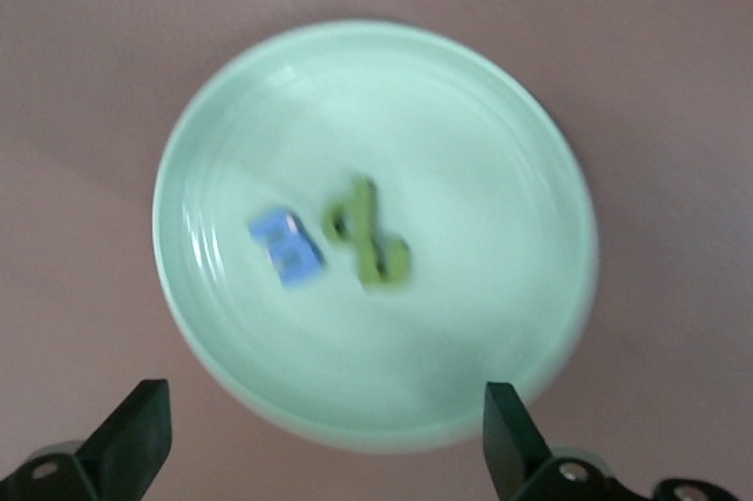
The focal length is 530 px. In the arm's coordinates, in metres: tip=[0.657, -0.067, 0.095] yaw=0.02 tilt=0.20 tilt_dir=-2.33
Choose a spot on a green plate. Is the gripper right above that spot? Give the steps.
Green plate: pixel (370, 368)
Going straight down, the gripper lands at: (368, 289)
Offset right in the picture ≈ 0.000 m
Offset up in the picture ≈ -0.044 m
Picture right, in the arm's axes = (cos(yaw), sin(yaw)) = (cos(0.02), sin(0.02)) = (1.000, 0.020)
Picture up, in the arm's axes = (-sin(yaw), cos(yaw)) = (-0.020, 1.000)
Move = offset right × picture right + offset up × picture up = 0.000 × (1.000, 0.020) + (-0.044) × (-0.020, 1.000) = (0.001, -0.044) m
Goal = tip + move = (0.657, -0.067) + (0.001, -0.044) = (0.658, -0.111) m
Distance to move = √(0.001² + (-0.044)²) = 0.044 m
Lined up (within 0.02 m)? 0.044 ≥ 0.02, so no
